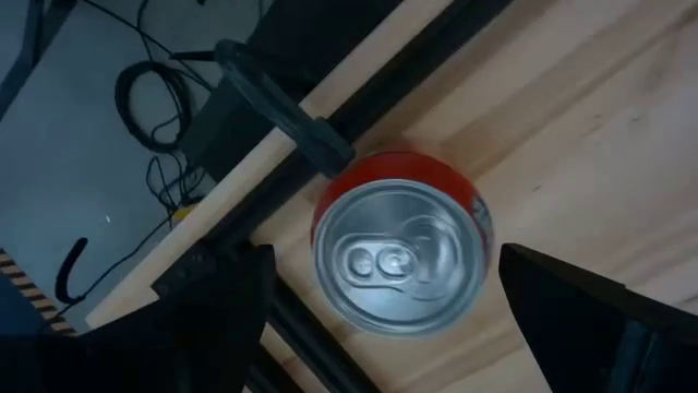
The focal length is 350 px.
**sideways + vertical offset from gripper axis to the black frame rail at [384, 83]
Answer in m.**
right 0.008 metres / up 0.049 metres

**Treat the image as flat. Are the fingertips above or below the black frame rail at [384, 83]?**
below

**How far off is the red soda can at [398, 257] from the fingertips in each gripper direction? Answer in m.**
right 0.005 metres / up 0.001 metres / forward 0.002 metres

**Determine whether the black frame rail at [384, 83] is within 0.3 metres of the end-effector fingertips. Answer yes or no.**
yes

